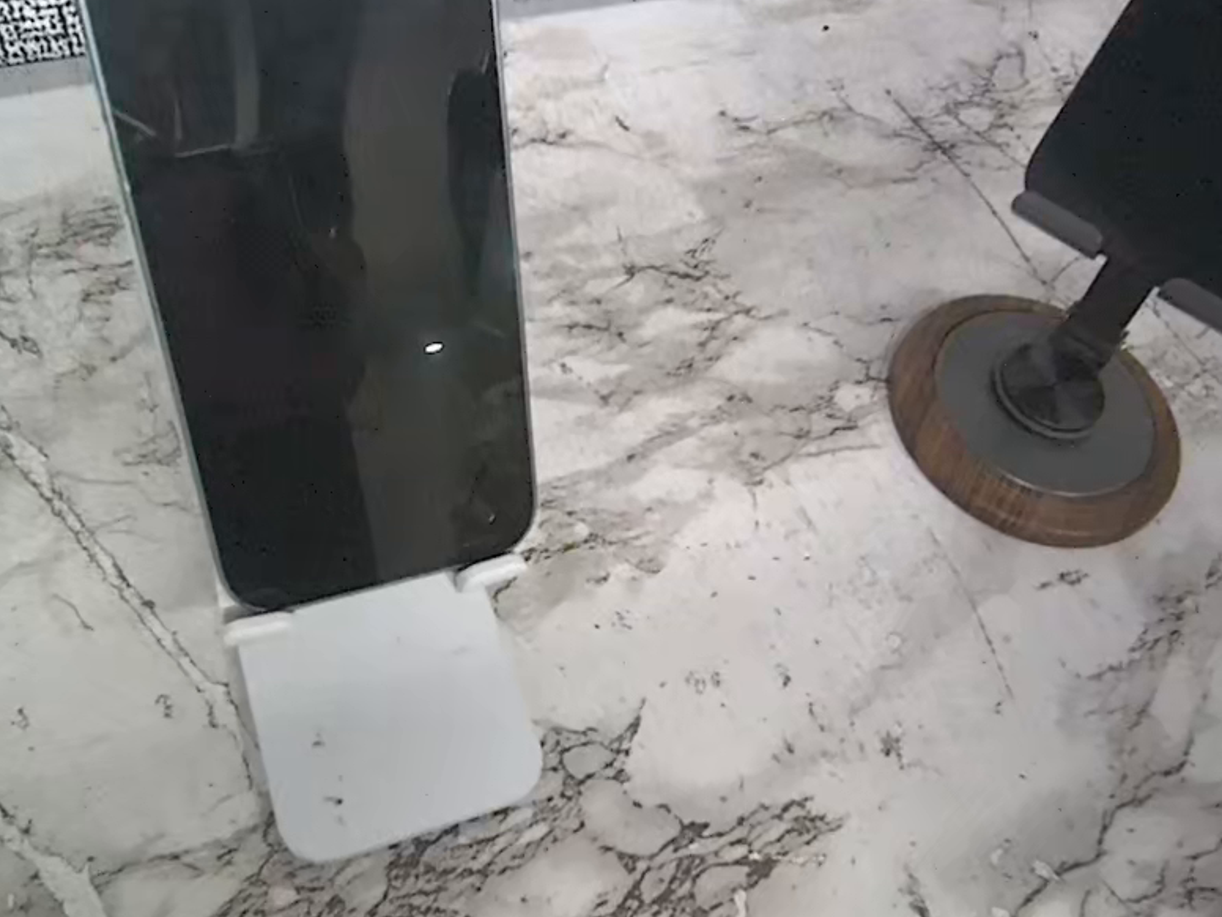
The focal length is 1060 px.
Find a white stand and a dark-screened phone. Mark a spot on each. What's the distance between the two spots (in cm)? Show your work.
White stand: pixel (394, 720), depth ≈ 26.1 cm
Dark-screened phone: pixel (303, 164), depth ≈ 18.9 cm
Difference across the image ≈ 10.2 cm
Depth difference = 26.1 − 18.9 = 7.2 cm
Total distance = √(difference across the image² + depth difference²) = √(10.2² + 7.2²) = 12.5 cm
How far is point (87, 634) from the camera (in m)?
0.27
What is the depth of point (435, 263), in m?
0.20
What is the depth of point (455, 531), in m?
0.23
